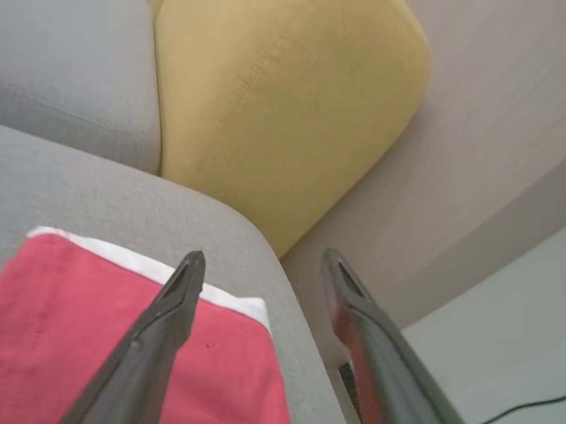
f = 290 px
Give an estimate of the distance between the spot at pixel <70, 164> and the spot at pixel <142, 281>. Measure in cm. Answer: approx 14.4 cm
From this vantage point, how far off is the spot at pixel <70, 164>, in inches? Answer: Depth: 9.9 in.
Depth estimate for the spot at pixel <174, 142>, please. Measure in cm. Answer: 47.5 cm.
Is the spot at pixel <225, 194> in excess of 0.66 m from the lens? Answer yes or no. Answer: No.
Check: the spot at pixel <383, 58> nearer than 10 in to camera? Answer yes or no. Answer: No.
